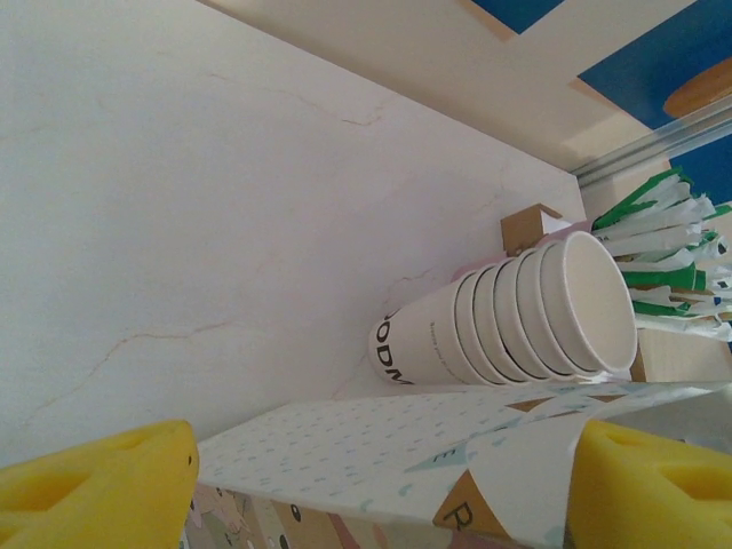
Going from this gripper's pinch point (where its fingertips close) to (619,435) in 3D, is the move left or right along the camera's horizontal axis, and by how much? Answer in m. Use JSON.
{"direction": "right", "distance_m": 0.044}

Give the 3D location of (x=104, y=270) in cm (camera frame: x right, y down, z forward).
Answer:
(-16.4, -0.2, 28.0)

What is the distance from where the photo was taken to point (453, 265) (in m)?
0.498

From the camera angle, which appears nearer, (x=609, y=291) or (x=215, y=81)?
(x=609, y=291)

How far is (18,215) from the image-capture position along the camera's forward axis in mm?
260

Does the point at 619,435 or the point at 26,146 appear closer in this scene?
the point at 619,435

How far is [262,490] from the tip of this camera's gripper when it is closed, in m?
0.072

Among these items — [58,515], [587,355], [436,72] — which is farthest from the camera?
[436,72]

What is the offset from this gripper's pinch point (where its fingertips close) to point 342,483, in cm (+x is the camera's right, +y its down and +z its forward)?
(-0.9, 2.6, 3.6)

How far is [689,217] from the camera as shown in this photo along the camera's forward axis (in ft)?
1.037

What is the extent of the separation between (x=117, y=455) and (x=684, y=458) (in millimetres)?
93

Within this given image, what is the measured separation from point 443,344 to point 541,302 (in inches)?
3.21

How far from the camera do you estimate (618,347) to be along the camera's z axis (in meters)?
0.277

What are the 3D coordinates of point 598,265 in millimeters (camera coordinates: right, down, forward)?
(151, -5, 292)

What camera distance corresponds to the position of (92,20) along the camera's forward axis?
319 millimetres

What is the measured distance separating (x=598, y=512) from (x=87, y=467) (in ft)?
0.281

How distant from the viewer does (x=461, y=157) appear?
1.866 ft

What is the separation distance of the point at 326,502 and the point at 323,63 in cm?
43.7

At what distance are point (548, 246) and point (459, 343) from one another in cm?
8.5

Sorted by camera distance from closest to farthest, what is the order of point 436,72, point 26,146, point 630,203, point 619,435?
point 619,435 → point 26,146 → point 630,203 → point 436,72

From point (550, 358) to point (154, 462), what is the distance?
0.776 feet

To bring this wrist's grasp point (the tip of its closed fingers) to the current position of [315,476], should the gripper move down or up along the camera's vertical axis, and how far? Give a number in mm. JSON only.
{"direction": "down", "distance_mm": 31}

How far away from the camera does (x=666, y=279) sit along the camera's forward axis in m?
0.317

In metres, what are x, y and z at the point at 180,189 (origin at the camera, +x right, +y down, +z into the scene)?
(-0.136, -0.062, 0.326)

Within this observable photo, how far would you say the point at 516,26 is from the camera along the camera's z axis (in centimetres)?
46.3

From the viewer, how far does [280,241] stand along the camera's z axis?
0.368m

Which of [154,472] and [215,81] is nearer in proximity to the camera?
[154,472]
